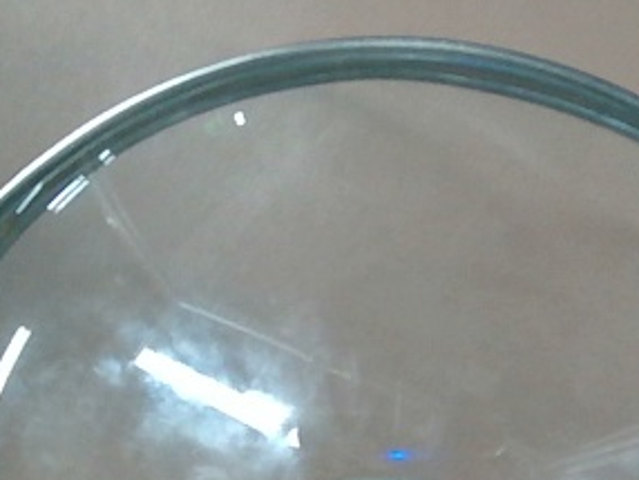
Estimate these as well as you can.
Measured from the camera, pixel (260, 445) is 29.6 cm away.
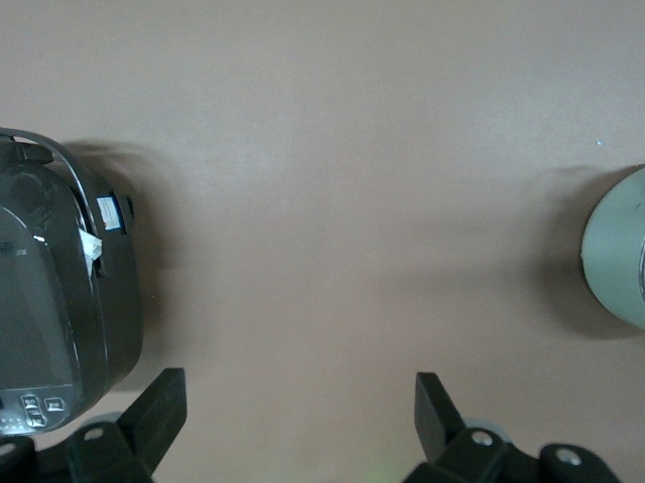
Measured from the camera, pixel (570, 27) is 54.6 cm away.
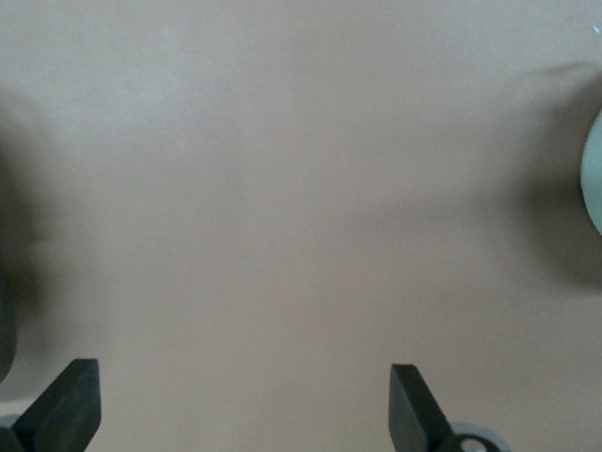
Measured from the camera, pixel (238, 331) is 62.5 cm away.
